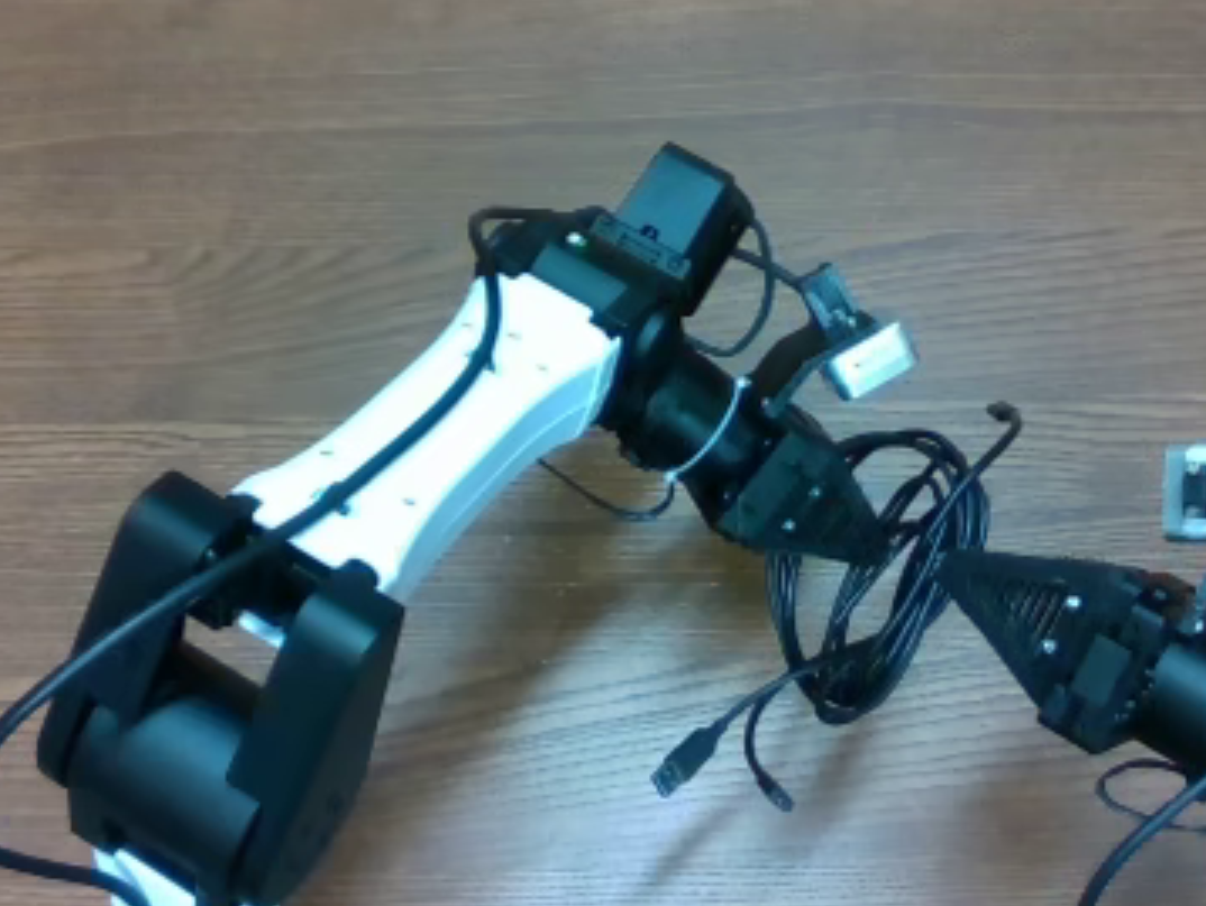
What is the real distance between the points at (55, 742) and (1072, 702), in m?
0.38
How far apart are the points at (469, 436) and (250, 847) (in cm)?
15.6
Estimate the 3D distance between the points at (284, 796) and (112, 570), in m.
0.09
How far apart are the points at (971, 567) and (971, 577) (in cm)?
0.4
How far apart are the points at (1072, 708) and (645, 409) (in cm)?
22.9
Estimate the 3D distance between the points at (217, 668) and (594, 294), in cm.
20.8
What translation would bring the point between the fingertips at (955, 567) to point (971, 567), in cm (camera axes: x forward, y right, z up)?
-1.0, 0.5, 0.1
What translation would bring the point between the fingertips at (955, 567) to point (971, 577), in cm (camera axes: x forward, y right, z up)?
-1.0, 0.5, -0.4
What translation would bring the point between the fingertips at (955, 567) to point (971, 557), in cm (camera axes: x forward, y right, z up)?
-1.0, 0.5, 0.5
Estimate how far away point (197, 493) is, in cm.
48.7
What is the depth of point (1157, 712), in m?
0.61
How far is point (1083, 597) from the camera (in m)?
0.64
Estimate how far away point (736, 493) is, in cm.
70.9
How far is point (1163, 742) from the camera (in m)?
0.62
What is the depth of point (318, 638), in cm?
46.4
